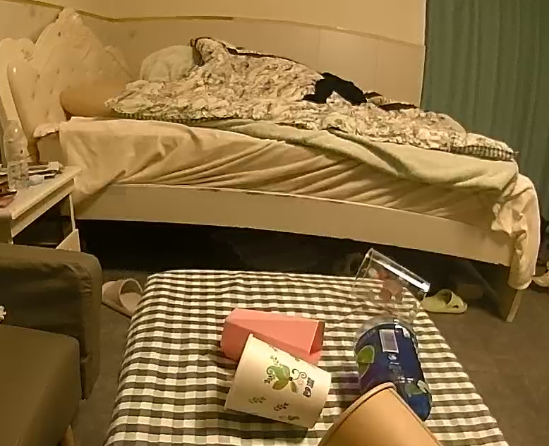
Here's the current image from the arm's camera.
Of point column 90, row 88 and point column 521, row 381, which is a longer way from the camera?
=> Point column 90, row 88 is deeper.
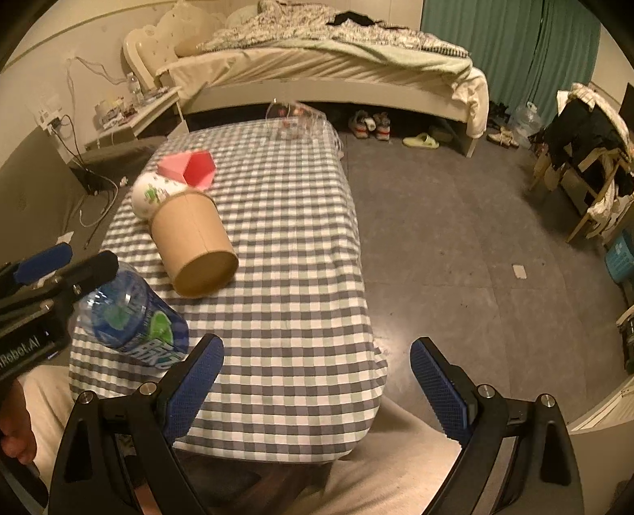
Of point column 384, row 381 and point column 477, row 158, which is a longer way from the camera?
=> Point column 477, row 158 is deeper.
